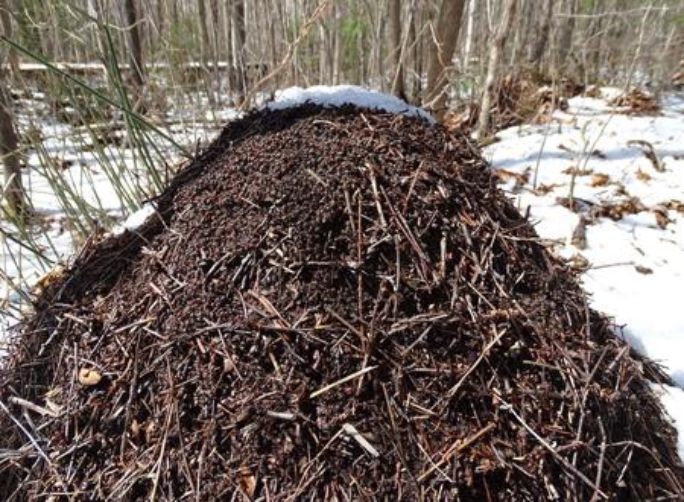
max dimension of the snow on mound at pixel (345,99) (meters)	0.31
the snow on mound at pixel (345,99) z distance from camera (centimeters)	129
